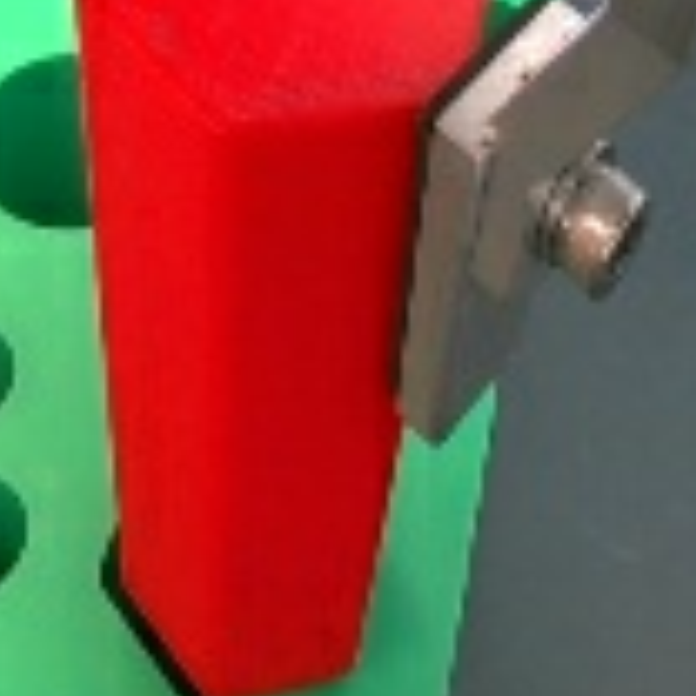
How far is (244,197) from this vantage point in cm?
11.7

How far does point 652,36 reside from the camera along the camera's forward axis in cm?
10.3

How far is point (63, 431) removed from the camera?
211mm

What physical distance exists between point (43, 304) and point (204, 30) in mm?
124

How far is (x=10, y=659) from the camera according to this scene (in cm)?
18.3

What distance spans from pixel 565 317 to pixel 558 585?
74mm

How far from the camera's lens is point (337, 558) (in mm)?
168

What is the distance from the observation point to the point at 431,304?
0.420 feet

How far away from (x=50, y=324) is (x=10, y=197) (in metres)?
0.072

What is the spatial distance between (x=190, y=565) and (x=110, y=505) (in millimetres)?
49

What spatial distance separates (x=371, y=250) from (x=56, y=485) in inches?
4.00

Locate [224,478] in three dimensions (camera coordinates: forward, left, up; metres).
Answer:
(0.146, 0.018, -0.014)

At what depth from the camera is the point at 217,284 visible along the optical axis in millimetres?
125

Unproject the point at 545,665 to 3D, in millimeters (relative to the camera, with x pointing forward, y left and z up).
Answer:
(257, -47, -58)

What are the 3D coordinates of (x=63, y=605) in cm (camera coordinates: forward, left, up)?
(19.0, 5.3, -3.6)

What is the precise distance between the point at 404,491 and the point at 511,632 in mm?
61

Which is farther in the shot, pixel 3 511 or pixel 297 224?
pixel 3 511

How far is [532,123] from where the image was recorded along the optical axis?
0.112m

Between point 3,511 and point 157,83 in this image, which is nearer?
point 157,83

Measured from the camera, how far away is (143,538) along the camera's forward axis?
170 mm
